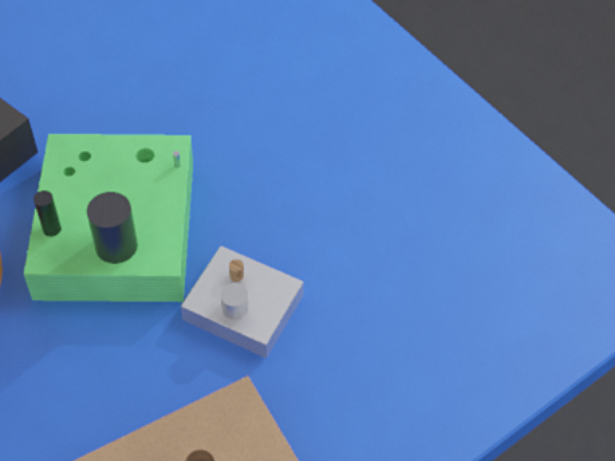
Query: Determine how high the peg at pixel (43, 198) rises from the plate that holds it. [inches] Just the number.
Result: 1.4
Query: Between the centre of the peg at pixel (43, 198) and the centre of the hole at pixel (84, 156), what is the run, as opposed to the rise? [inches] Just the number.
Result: 2.7
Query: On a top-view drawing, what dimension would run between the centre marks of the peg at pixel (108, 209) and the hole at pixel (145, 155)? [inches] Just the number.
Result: 3.2
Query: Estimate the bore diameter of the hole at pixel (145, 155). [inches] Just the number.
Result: 0.6
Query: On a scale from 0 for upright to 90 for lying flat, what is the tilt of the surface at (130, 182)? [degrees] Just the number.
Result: 90
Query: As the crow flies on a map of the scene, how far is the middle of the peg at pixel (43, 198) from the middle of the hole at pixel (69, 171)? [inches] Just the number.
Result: 2.0
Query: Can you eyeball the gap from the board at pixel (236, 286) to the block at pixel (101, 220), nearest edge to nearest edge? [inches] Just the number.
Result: 0.3
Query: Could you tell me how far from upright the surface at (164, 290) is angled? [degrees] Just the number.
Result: 0
